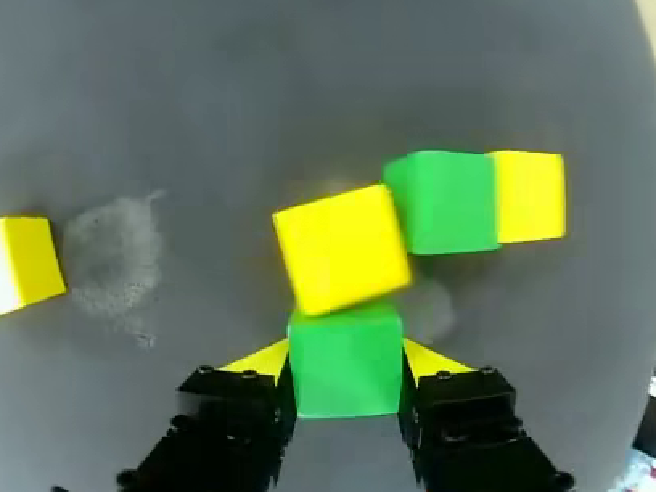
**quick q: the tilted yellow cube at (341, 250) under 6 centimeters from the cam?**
Nope.

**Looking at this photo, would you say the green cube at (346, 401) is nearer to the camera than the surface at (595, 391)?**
Yep.

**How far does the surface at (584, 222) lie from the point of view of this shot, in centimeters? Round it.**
13 centimeters.

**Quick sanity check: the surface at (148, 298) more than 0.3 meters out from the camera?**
Nope.

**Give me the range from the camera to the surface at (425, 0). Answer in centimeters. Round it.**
11 centimeters.

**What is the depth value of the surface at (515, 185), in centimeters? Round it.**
9 centimeters.

